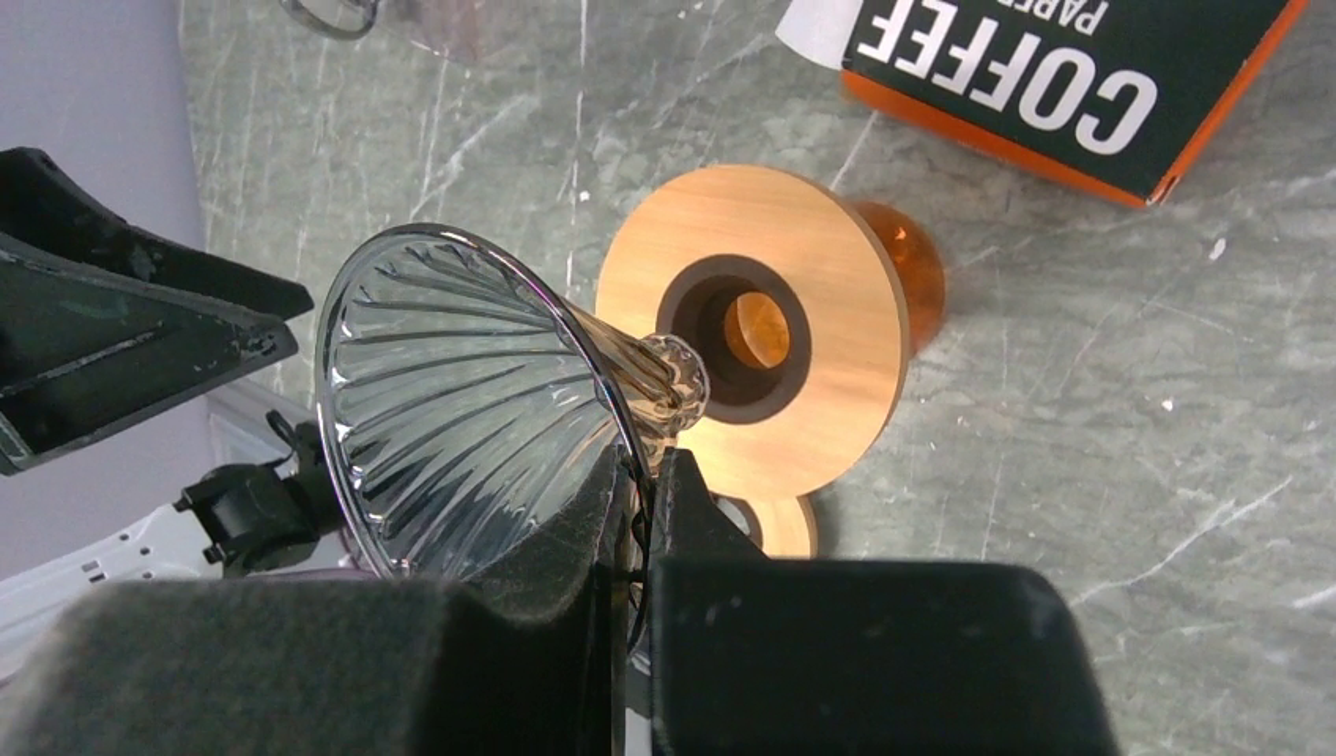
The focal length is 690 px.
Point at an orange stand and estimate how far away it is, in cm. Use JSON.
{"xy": [835, 300], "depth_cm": 21.9}
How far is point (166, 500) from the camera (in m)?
0.783
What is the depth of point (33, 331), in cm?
20.9
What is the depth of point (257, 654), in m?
0.031
